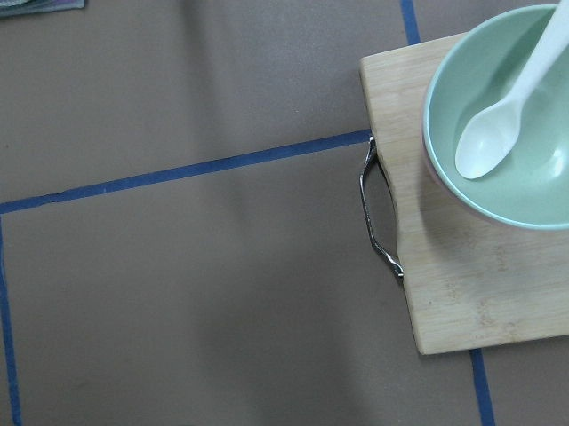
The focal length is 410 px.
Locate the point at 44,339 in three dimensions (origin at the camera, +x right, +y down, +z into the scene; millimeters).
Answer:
(-219, 117, 374)

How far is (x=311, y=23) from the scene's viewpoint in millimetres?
353

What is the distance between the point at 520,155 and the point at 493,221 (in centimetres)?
7.6

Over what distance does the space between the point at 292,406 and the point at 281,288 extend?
0.317 ft

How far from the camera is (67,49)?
0.386 metres

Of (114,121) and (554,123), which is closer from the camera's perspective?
(554,123)

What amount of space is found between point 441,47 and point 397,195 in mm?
121

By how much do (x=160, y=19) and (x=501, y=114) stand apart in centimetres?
29.8

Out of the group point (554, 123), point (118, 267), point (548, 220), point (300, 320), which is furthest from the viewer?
point (118, 267)

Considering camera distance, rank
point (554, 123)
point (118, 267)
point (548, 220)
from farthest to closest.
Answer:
1. point (118, 267)
2. point (554, 123)
3. point (548, 220)

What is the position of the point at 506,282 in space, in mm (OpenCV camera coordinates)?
(165, 53, 306)

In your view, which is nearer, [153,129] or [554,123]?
[554,123]

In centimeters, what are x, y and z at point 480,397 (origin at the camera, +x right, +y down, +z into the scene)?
(15.1, 14.4, 31.7)

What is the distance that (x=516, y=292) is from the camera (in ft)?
1.001

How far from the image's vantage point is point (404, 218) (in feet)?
1.048

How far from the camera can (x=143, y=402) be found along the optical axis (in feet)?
1.170

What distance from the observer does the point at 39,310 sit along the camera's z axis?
0.376 metres

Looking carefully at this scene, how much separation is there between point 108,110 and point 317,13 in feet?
0.675

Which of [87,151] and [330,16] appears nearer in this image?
[330,16]

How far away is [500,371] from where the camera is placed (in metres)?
0.316

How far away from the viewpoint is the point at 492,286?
307 millimetres

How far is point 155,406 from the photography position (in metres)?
0.355

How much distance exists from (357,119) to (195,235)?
0.171m
